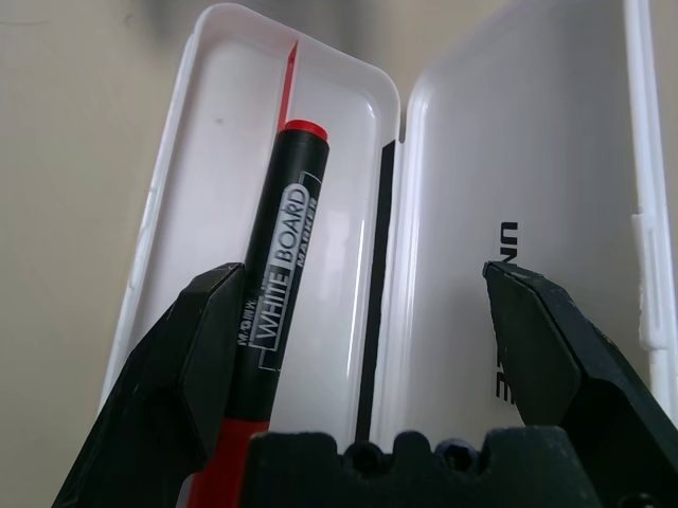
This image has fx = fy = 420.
* **farther target (the tray located at (211, 138), the marker located at (281, 245)):** tray
* **viewer distance to the lid located at (529, 160) (meters):** 0.127
* **viewer distance to the spot at pixel (416, 149) (meters):** 0.178
* **shallower of the spot at pixel (300, 300) and the spot at pixel (647, 228):** spot at pixel (647, 228)
* **sensor-to-spot at pixel (265, 262) distance (meters):** 0.126
* **the spot at pixel (469, 418) range from camera (meters):** 0.137
* **camera depth of the spot at pixel (245, 431) (meters):** 0.110
